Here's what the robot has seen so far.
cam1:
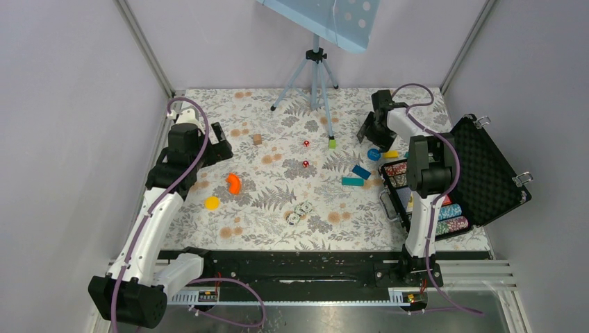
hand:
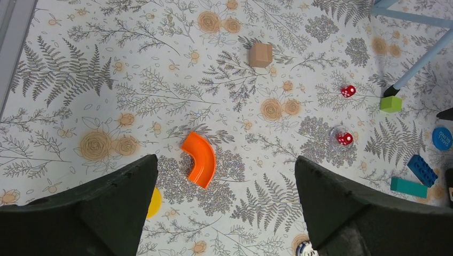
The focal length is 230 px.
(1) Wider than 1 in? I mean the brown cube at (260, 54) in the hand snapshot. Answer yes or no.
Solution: Yes
